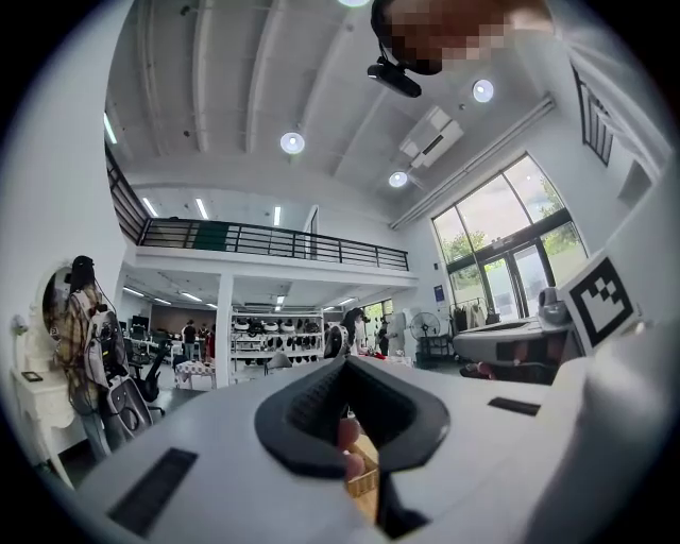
Looking at the point at [298, 274] and the point at [400, 194], the one further back is the point at [400, 194].
The point at [292, 221] appears at a camera distance of 6.15 m.
Measured from the camera, the point at [480, 217] is 3.59 m away.
Measured point to point, the point at [437, 321] and the point at [400, 194] are 4.65 m apart.
